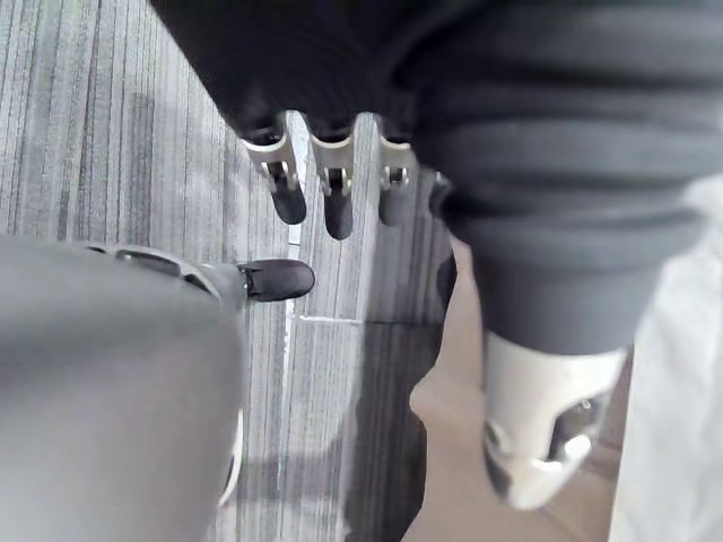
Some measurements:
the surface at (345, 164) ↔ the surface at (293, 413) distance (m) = 0.555
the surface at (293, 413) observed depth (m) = 0.597
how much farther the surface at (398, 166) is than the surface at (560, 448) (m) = 0.078
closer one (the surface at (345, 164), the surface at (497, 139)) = surface at (497, 139)
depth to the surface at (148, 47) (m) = 0.500
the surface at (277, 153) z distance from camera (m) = 0.131
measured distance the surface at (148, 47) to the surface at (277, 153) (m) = 0.557
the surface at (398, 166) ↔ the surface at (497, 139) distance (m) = 0.101
